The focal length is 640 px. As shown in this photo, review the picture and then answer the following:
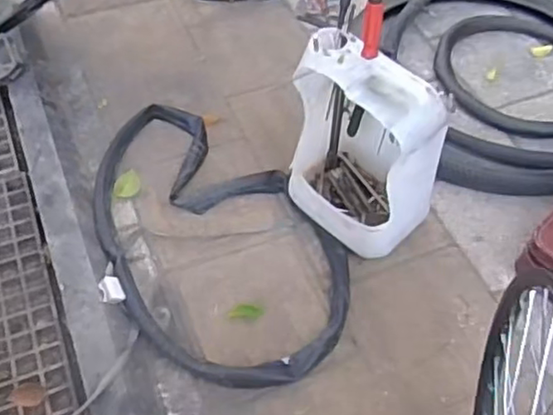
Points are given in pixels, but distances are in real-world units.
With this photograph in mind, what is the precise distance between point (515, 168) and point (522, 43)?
1.290 feet

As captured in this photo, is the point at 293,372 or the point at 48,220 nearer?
the point at 293,372

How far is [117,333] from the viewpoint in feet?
3.247

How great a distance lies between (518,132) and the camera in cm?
130.1

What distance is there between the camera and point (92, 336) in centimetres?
98.0

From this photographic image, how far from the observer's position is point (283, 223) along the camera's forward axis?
1146 millimetres

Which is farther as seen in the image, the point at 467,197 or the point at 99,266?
the point at 467,197

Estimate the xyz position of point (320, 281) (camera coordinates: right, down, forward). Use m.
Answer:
(0.075, 0.127, 1.093)

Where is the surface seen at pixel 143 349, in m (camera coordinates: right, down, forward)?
(-0.205, 0.218, 0.987)

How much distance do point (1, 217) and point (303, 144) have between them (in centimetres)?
59.6

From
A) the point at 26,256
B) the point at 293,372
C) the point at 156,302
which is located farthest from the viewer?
the point at 26,256

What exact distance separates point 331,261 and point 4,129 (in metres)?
0.759

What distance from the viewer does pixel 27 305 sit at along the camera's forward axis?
110.4 centimetres

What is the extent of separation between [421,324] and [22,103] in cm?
83.7

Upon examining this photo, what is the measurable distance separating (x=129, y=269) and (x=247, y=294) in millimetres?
202

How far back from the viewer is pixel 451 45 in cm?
141.5

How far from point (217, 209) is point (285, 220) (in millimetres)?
124

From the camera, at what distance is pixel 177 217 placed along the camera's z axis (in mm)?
1135

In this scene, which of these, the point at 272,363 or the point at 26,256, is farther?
the point at 26,256

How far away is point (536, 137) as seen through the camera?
1290 millimetres

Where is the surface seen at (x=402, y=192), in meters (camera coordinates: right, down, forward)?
(0.193, -0.024, 0.982)

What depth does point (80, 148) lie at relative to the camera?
122.6cm

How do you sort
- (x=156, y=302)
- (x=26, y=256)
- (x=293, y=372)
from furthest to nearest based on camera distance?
(x=26, y=256), (x=156, y=302), (x=293, y=372)
